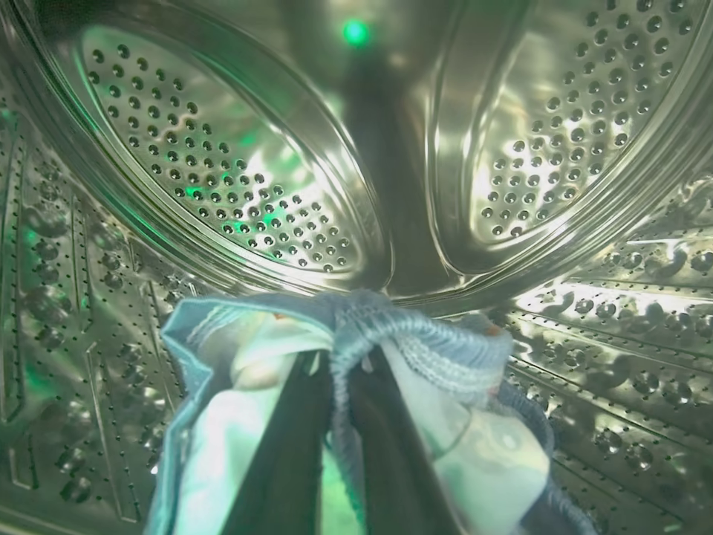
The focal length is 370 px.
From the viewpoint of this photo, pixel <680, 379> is 20.9 centimeters away.
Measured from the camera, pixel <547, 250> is 33.3 centimeters away.
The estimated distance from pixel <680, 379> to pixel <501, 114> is 20.7 centimeters.
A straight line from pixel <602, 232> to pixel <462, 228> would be 11.2 centimeters long.
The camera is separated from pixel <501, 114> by 27.8 centimeters.
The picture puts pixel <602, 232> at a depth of 30.5 centimeters.
